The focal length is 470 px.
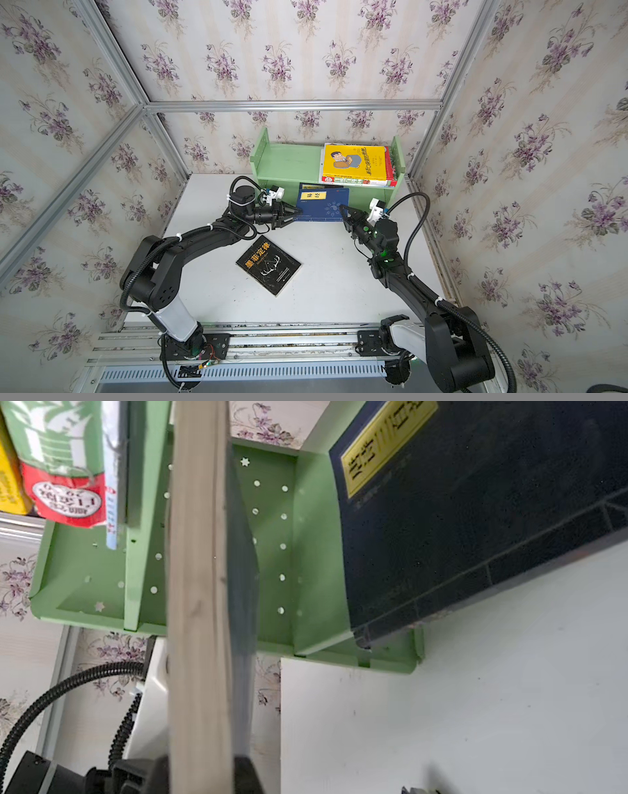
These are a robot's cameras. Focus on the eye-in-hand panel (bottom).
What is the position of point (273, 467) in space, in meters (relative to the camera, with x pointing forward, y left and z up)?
(0.489, 0.043, 0.128)

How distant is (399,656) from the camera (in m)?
0.484

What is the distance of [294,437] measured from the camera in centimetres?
69.9

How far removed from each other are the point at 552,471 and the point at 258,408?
0.540 meters

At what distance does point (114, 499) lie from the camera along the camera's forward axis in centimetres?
14.2

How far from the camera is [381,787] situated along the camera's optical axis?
536 mm

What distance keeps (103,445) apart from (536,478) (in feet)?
0.495

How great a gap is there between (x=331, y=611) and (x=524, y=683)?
0.434 ft

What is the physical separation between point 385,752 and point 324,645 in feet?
0.643

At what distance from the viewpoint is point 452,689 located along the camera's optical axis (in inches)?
17.64

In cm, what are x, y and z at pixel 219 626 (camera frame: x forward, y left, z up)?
(8.1, 1.7, -0.4)

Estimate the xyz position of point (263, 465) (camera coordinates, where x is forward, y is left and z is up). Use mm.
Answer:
(485, 53, 129)

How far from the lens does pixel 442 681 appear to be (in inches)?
18.13

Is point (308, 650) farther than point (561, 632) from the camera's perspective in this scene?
Yes

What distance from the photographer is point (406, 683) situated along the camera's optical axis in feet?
1.683

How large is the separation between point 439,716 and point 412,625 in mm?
225

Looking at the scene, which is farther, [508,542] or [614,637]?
[614,637]

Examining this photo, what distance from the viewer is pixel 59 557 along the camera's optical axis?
378mm

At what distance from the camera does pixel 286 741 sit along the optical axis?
802mm

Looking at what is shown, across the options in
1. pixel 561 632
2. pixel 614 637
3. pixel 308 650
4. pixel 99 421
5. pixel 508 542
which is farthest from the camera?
pixel 308 650

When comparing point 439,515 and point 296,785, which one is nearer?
point 439,515

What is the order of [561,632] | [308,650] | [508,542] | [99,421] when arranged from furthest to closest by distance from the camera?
[308,650], [561,632], [508,542], [99,421]
